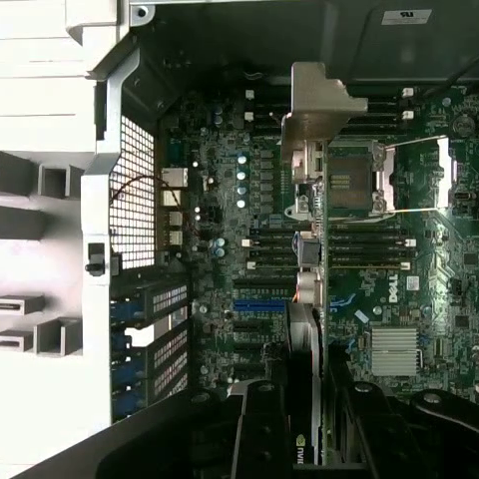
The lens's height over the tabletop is 387 mm.
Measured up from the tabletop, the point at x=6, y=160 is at 36 mm.
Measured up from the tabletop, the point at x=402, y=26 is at 112 mm.
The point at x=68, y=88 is 0 mm above the tabletop.
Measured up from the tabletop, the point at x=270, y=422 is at 301 mm.
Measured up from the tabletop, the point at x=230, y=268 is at 16 mm.
